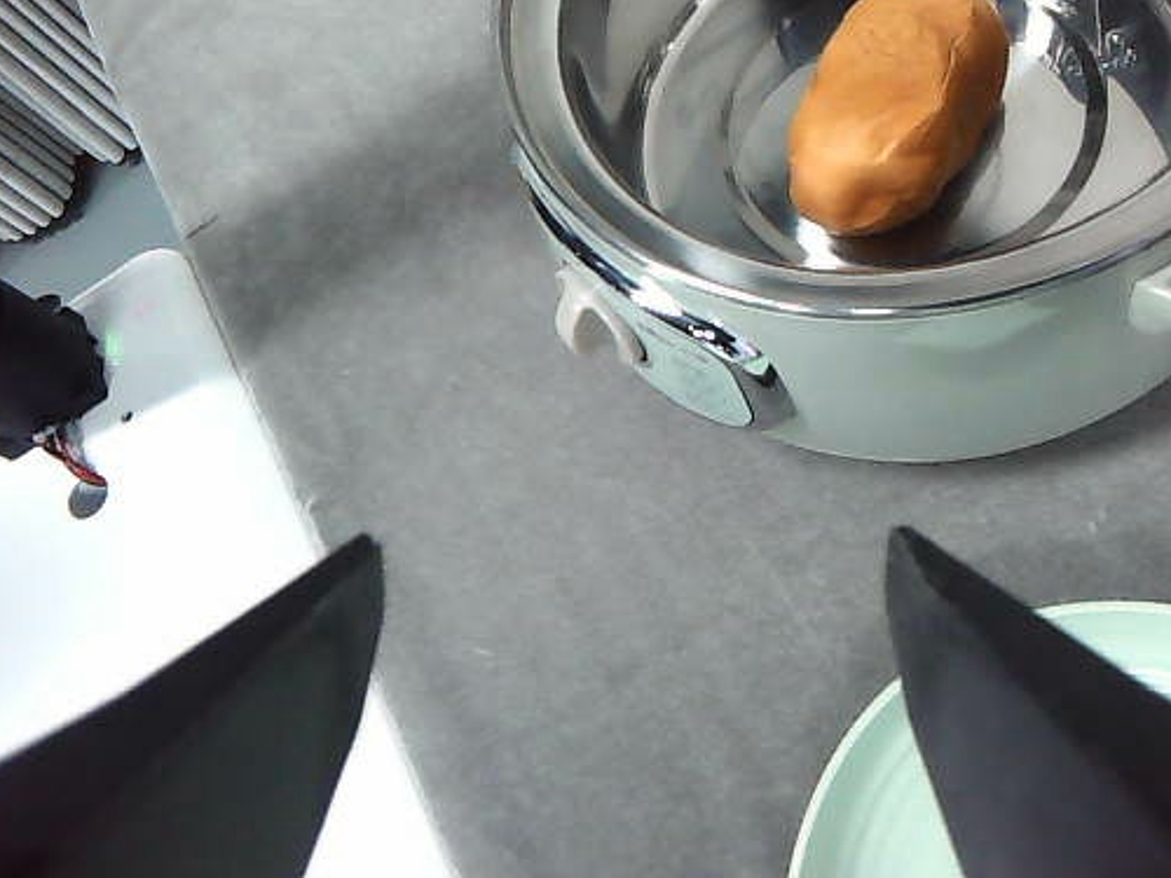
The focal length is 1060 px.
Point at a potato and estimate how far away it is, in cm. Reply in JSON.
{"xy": [900, 104], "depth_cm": 31.8}
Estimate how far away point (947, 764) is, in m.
0.11
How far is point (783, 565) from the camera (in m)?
0.37
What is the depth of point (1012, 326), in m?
0.26
